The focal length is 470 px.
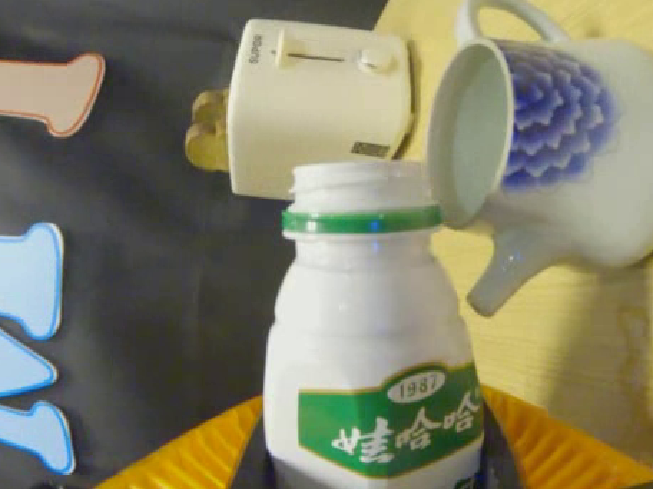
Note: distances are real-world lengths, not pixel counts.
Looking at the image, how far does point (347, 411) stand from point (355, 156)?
1.209 ft

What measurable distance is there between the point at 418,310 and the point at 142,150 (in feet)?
2.153

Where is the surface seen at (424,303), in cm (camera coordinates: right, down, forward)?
(2.1, 1.5, 9.7)

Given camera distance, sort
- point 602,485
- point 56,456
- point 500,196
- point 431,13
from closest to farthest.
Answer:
point 602,485 < point 500,196 < point 431,13 < point 56,456

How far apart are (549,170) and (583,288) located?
3.58 inches

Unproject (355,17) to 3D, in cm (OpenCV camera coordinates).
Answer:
(4.5, -46.2, 74.4)

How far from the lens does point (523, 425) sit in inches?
4.26

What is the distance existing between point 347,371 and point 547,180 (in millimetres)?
73

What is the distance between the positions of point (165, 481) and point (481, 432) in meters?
0.079

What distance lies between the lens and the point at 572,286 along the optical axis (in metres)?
0.178

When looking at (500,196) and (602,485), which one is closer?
(602,485)

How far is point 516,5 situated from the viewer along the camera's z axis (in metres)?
0.156

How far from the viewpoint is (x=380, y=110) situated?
1.301 feet

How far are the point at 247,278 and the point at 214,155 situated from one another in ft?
0.712

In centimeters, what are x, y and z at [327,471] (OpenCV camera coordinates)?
(-0.1, 6.1, 9.7)

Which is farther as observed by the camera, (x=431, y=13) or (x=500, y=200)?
(x=431, y=13)

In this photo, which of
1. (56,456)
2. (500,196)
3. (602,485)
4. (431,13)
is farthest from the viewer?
(56,456)

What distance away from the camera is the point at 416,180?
0.325ft

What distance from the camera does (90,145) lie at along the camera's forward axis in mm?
634

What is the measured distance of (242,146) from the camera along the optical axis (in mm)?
438

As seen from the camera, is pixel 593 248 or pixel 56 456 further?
pixel 56 456

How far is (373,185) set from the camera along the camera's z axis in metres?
0.096

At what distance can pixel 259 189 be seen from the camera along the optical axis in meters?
0.544
